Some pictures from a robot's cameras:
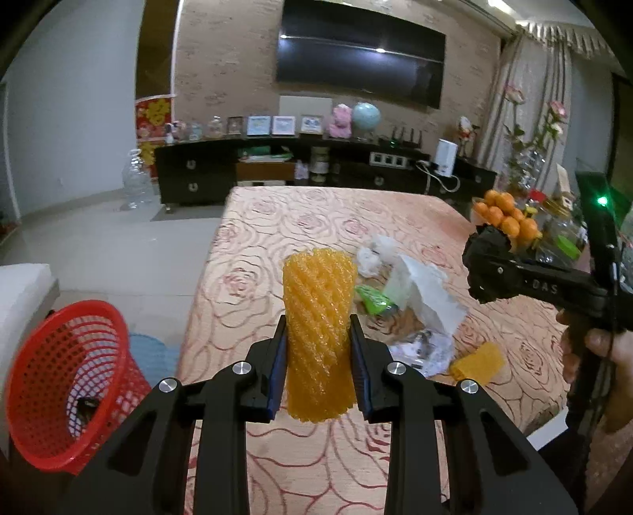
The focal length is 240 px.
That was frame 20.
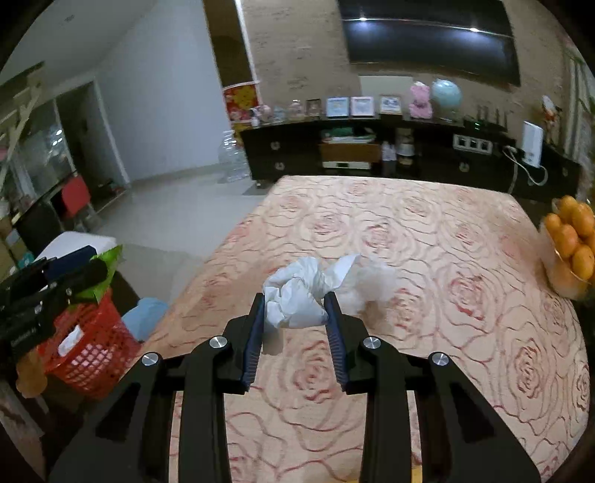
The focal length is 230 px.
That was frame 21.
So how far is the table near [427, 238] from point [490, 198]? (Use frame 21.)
0.271 m
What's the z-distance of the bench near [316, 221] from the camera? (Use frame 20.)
0.500 m
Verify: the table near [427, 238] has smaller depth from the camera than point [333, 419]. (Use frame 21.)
no
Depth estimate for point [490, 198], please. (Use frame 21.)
0.389 m
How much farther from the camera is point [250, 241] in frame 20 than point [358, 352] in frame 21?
0.344 m
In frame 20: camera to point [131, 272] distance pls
0.895 m
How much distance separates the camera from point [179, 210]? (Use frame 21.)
1.642 m
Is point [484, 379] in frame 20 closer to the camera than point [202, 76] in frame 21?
yes
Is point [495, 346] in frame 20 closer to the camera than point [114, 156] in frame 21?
yes
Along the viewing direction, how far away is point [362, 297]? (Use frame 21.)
0.243 m
